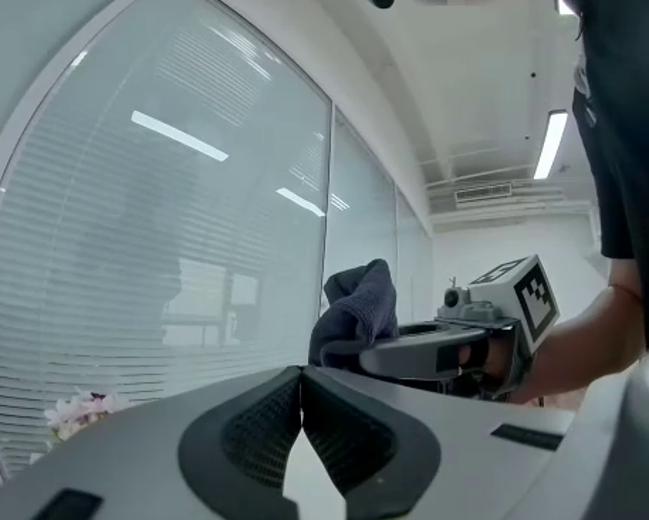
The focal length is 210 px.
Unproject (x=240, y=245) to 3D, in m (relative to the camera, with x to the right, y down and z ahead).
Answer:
(-0.253, -0.046, 0.615)

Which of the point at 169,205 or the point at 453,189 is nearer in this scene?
the point at 169,205

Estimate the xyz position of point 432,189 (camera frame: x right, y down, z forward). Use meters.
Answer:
(1.622, -1.039, 3.000)

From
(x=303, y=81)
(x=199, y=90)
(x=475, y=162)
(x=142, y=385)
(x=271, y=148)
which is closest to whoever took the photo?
(x=142, y=385)

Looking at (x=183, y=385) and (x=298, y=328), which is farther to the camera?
(x=298, y=328)

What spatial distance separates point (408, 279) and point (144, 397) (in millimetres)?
2007

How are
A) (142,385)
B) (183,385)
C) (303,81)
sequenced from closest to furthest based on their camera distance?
(142,385), (183,385), (303,81)

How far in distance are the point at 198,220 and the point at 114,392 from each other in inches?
17.80

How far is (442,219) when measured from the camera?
288.2cm

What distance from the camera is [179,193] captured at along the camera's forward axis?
464 mm

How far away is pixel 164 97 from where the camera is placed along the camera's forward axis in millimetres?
404

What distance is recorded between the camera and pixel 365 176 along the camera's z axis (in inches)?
53.86

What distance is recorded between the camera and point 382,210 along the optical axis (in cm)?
155.0

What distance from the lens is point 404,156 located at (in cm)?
222.5

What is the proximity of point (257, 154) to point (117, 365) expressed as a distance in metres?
0.746

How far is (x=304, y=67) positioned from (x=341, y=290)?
1.268 meters

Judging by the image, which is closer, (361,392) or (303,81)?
(361,392)

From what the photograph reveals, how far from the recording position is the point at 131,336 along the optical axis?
0.355 metres

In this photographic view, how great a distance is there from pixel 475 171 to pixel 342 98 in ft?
8.049

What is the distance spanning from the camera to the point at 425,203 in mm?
2855

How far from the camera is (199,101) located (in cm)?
49.3

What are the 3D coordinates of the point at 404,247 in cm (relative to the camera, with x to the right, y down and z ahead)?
(71.9, -10.9, 190.2)

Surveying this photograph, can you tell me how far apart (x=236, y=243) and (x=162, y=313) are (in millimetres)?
284
